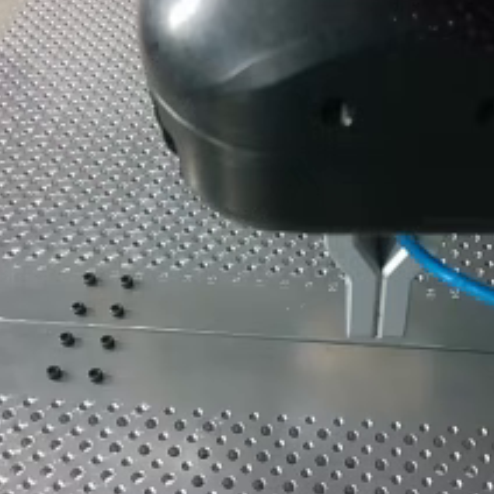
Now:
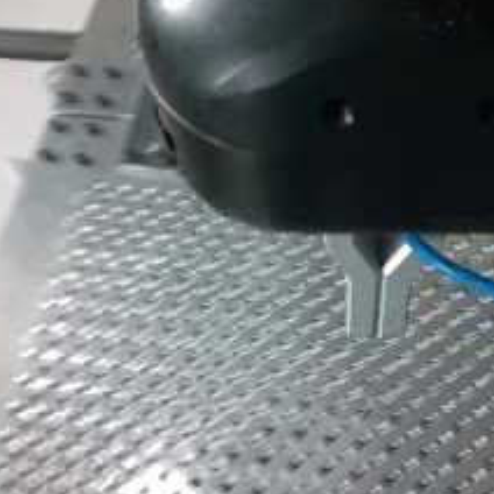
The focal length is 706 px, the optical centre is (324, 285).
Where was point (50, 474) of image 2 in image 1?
out of view
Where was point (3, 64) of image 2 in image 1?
out of view
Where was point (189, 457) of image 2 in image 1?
out of view
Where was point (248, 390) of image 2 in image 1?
out of view
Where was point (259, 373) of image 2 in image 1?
out of view
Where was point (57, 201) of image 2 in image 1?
out of view
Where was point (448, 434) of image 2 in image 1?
out of view
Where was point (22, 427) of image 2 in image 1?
out of view
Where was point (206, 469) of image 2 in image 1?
out of view
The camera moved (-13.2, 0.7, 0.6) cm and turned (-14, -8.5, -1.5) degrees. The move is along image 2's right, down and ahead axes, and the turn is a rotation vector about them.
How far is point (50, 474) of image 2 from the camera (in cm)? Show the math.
Same point in image 1: out of view, so can't triangulate
Depth: about 45.2 cm
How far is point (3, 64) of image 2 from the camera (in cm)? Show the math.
Same point in image 1: out of view, so can't triangulate
Depth: about 66.7 cm
